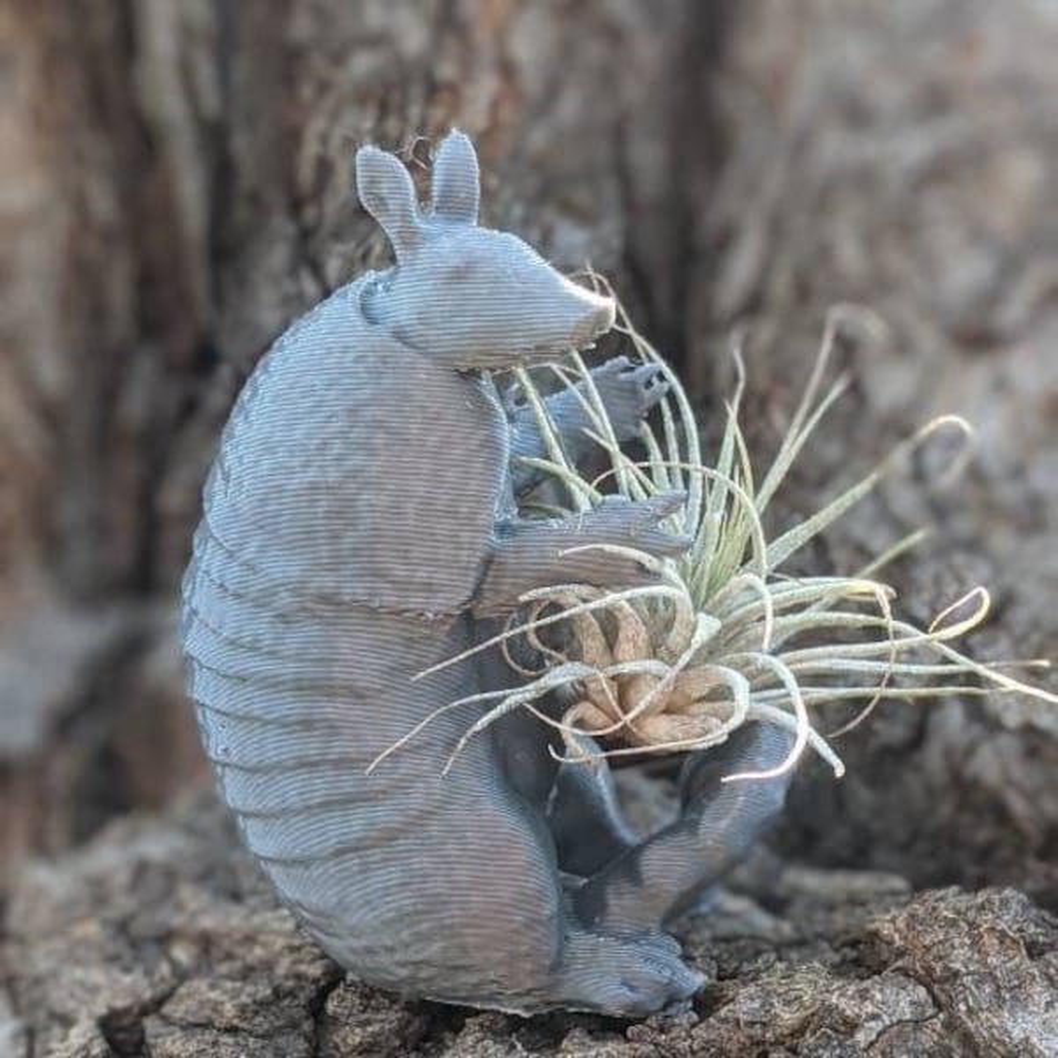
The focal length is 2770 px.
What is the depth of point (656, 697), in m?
0.259
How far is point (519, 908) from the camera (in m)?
0.253
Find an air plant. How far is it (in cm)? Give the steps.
Position in the image: (722, 595)
Edge pixels: (526, 595), (1044, 663)
Size in pixels = √((1044 − 526)² + (663 − 595)²) = 522 px
True size ≈ 5.0 cm
Depth = focal length × true size ÷ size in pixels = 2770 × 5.0 ÷ 522 = 26.5 cm
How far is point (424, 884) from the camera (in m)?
0.253
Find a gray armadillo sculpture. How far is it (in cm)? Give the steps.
Position in the image: (408, 591)
Edge pixels: (358, 154), (499, 1007)
Size in pixels = √((499 − 358)² + (1007 − 154)²) = 865 px
True size ≈ 7.9 cm
Depth = focal length × true size ÷ size in pixels = 2770 × 7.9 ÷ 865 = 25.3 cm
